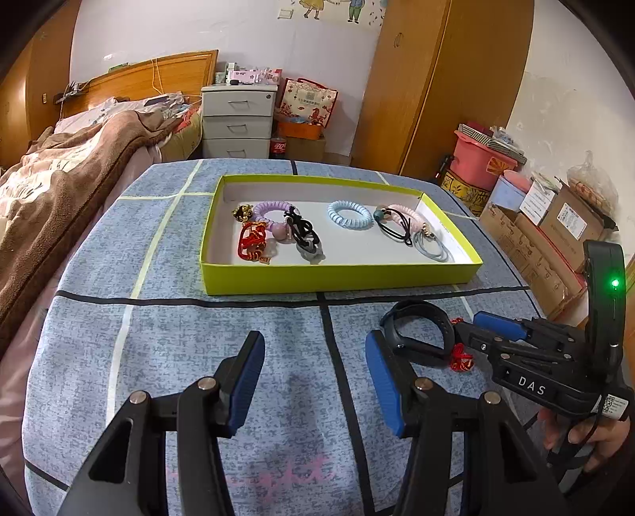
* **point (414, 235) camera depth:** 28 centimetres
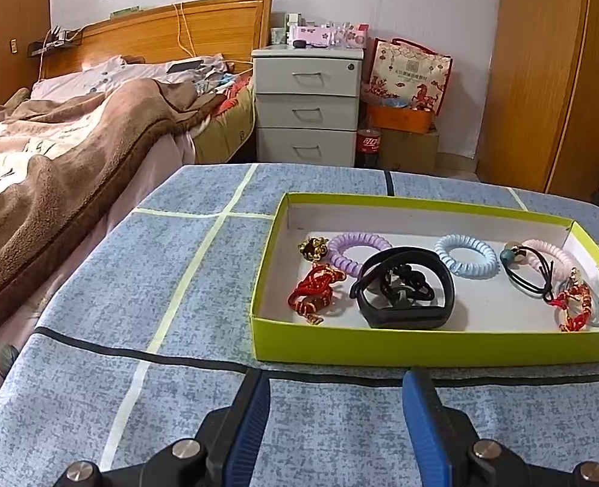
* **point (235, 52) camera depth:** 155 centimetres
